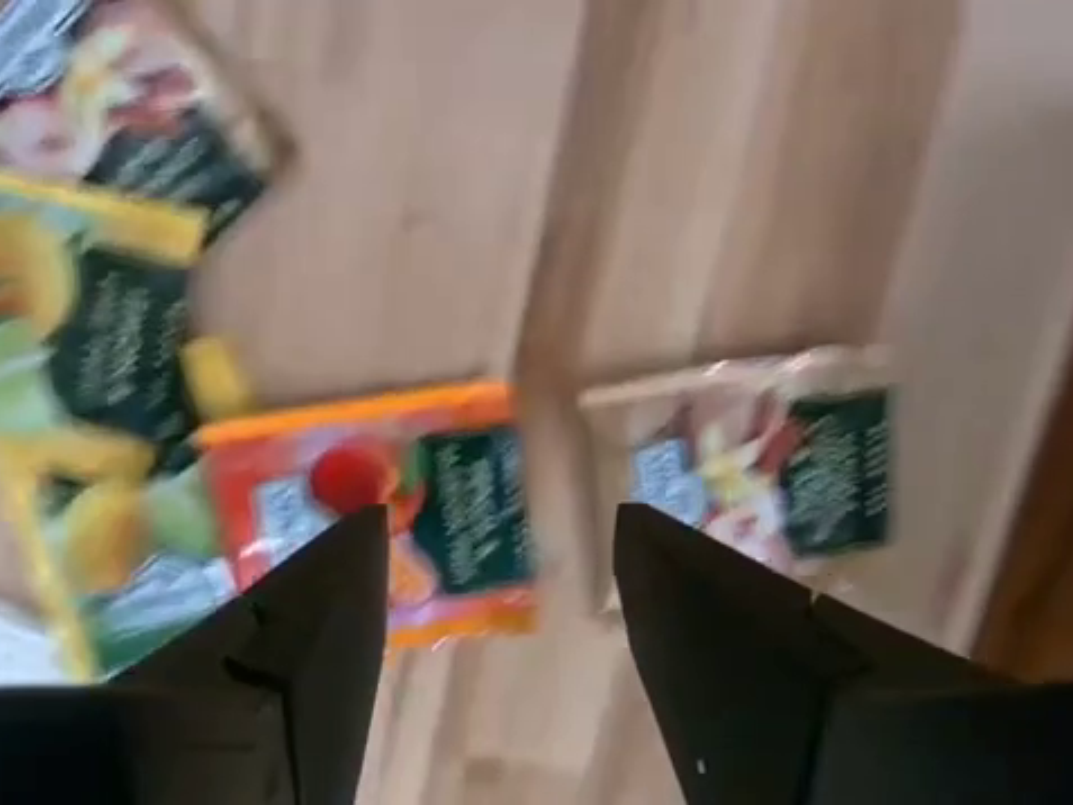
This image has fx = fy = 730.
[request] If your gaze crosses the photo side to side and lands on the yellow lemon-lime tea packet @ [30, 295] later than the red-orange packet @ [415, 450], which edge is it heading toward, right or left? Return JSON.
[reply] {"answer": "left"}
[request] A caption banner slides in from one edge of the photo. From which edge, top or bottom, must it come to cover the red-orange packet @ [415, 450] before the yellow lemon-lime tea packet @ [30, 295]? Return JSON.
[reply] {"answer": "bottom"}
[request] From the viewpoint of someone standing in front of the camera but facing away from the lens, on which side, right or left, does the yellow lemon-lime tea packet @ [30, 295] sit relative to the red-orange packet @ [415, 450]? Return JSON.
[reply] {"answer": "left"}
